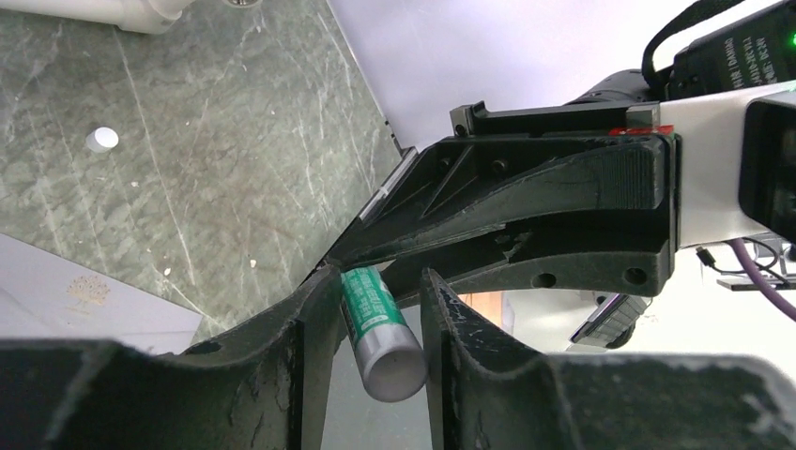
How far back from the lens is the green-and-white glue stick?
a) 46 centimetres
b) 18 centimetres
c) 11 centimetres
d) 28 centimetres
c) 11 centimetres
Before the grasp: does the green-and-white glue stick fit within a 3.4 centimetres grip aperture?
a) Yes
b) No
a) Yes
